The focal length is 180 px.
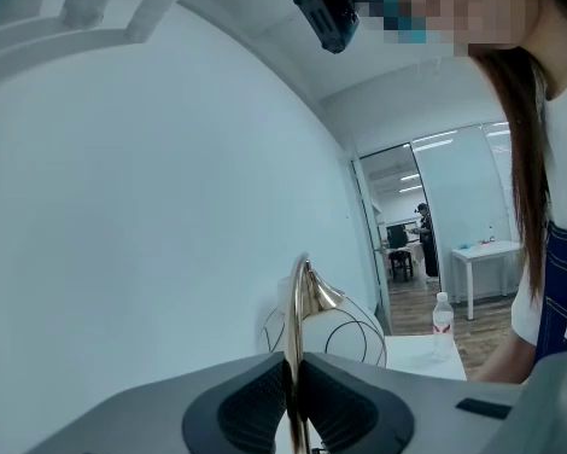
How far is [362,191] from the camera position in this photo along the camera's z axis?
251.9cm

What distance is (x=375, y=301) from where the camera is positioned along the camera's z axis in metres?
2.33

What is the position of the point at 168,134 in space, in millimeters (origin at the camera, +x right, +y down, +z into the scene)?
(-321, -267, 454)

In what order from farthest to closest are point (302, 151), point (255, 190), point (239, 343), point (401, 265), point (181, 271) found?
point (401, 265) > point (302, 151) > point (255, 190) > point (239, 343) > point (181, 271)

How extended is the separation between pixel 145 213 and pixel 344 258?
4.501 ft

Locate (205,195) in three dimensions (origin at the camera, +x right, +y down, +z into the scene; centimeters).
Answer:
(-22.6, -9.7, 51.6)

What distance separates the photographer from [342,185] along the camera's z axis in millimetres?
1935

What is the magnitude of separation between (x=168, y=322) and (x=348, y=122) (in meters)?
3.10

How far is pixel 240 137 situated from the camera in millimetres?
715

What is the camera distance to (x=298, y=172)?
3.561ft

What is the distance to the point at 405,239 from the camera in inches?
123.83

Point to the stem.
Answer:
[299,310]

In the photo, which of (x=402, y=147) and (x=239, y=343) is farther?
(x=402, y=147)

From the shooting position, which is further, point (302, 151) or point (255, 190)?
point (302, 151)

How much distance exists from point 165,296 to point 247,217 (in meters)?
0.37

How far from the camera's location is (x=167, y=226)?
0.40m

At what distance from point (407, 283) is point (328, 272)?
320.5 centimetres

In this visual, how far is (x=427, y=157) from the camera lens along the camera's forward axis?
6.728ft
